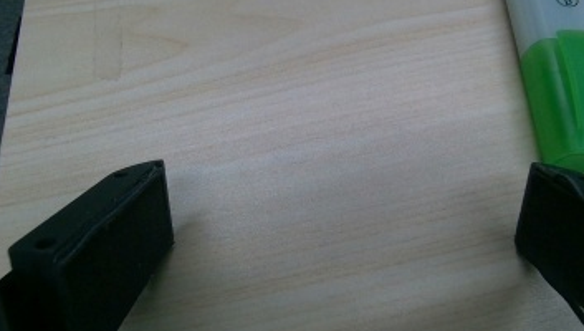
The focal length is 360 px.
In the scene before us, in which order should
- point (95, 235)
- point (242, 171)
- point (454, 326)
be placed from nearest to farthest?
point (95, 235)
point (454, 326)
point (242, 171)

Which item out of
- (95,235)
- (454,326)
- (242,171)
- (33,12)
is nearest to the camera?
(95,235)

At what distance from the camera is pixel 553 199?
0.235ft

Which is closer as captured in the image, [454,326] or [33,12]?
[454,326]

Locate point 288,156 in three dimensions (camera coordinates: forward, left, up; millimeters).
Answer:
(109, 1, 3)

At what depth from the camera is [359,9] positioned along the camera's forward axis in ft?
0.437

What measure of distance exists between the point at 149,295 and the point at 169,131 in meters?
0.049

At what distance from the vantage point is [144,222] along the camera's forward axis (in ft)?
0.253

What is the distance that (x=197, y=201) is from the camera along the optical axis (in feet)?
0.345

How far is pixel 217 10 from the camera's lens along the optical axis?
13.7 centimetres

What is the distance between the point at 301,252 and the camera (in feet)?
0.318

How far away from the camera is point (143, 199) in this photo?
0.249 ft

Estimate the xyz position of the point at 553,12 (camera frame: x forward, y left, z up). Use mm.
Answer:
(110, -85, 50)

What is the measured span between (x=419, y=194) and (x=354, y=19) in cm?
7.1

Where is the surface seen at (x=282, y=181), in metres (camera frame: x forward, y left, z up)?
(0.106, 0.003, -0.005)

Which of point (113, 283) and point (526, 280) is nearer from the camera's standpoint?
point (113, 283)

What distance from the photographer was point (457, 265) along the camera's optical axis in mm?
93

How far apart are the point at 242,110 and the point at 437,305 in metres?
0.080

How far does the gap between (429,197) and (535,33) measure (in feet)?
0.216

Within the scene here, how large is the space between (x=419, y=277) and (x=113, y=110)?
0.350 ft

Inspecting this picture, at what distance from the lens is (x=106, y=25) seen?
0.136 meters

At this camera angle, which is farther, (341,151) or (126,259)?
(341,151)

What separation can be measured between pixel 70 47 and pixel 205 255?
0.094m
